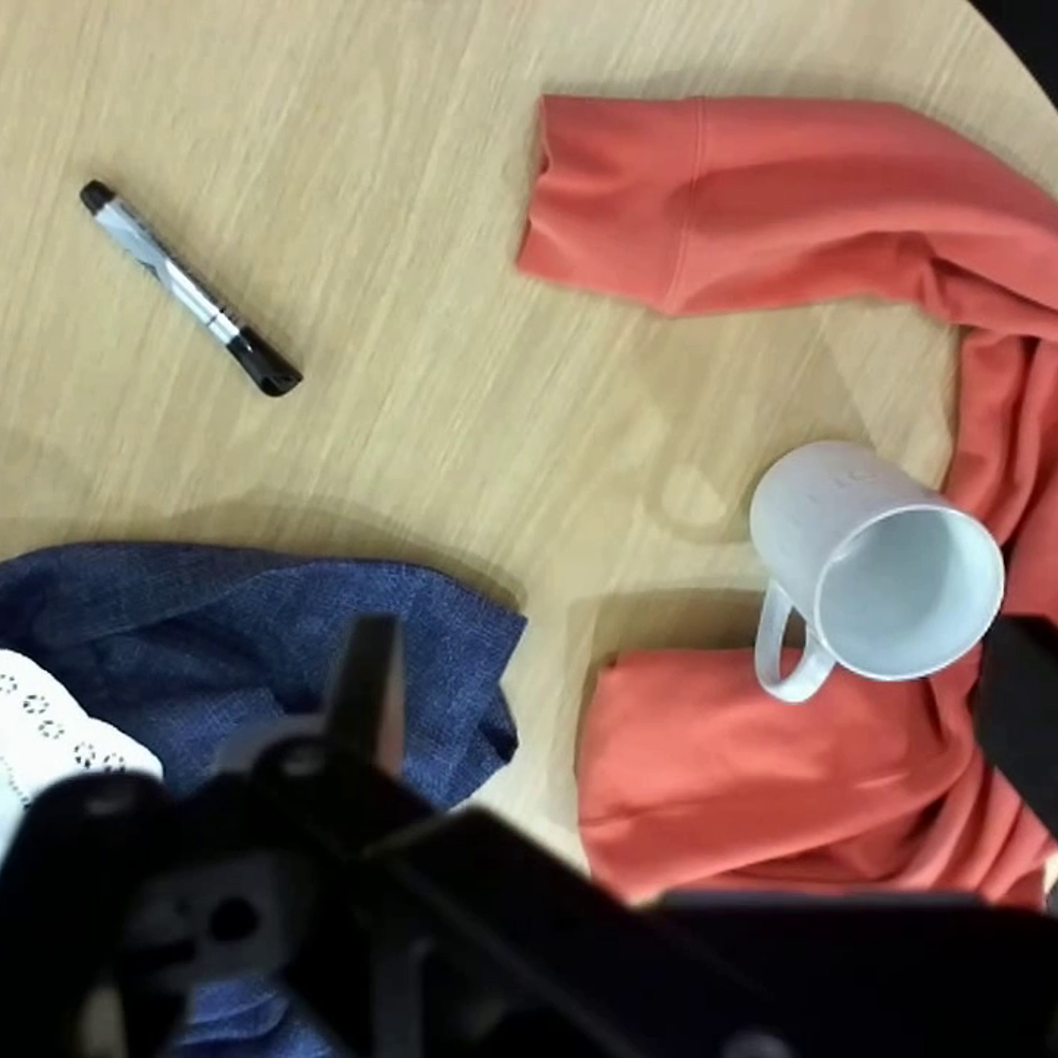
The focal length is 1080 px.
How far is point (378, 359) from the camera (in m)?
0.58
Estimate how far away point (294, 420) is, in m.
0.59
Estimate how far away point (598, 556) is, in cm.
63.4
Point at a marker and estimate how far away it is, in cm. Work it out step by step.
Pixel: (185, 287)
Edge pixels: (85, 186), (289, 391)
Span in pixels = sqrt((289 - 85)**2 + (391 - 186)**2) = 289 px
True span ~ 13.9 cm
Distance from the camera = focal length * true span / span in pixels = 1080 * 13.9 / 289 = 51.9 cm
